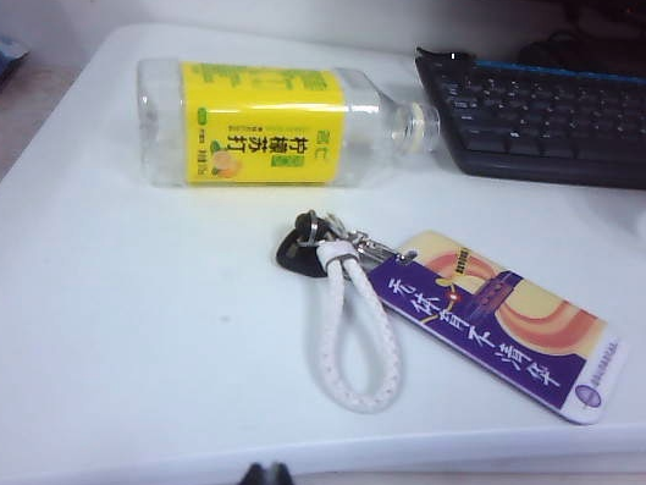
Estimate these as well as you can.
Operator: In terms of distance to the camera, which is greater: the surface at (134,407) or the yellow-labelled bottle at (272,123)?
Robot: The yellow-labelled bottle at (272,123)
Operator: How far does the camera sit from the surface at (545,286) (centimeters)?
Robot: 28.2cm
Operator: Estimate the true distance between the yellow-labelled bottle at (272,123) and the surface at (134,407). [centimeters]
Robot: 16.0cm
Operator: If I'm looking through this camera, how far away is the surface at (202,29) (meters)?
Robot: 0.540m
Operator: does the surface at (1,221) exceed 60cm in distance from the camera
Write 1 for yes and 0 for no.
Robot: 0
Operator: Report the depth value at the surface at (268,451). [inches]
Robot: 7.3in
